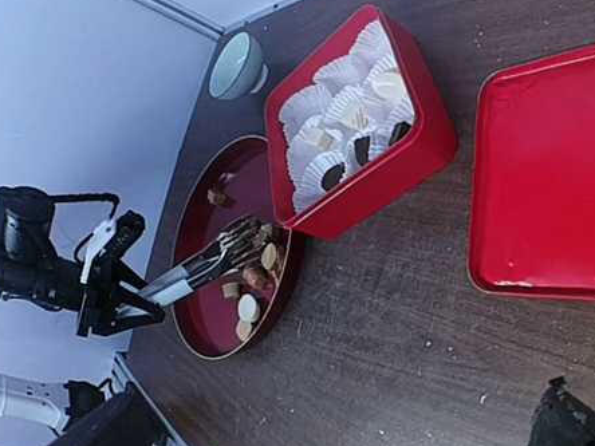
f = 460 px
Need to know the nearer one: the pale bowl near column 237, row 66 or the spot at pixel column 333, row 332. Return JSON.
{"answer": "spot at pixel column 333, row 332"}

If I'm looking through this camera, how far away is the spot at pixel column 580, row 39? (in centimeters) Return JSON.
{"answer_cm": 29.1}

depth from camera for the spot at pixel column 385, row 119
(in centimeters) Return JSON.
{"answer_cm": 42.2}

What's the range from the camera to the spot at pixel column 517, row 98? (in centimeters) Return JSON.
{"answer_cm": 33.0}

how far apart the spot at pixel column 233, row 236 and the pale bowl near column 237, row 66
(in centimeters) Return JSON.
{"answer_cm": 29.5}

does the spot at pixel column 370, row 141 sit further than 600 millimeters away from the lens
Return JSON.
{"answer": false}

